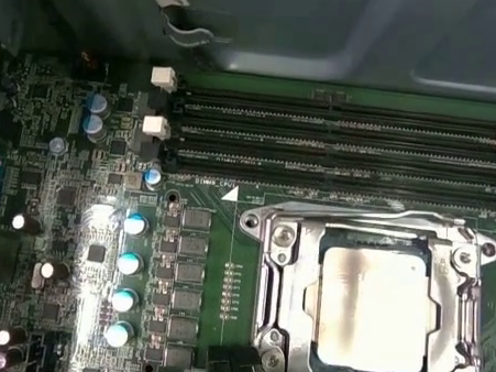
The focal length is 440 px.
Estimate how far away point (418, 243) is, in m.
0.17
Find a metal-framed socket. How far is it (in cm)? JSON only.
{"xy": [276, 259], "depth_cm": 16.9}
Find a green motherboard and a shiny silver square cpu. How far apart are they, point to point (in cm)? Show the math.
Green motherboard: pixel (216, 259), depth ~ 17.2 cm
Shiny silver square cpu: pixel (370, 308), depth ~ 16.1 cm
Offset across the image ~ 5.9 cm
Depth offset = 17.2 - 16.1 = 1.1 cm
Straight-line distance = sqrt(offset across the image**2 + depth offset**2) = sqrt(5.9**2 + 1.1**2) = 6.0 cm
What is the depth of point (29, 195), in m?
0.18
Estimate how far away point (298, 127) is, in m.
0.18
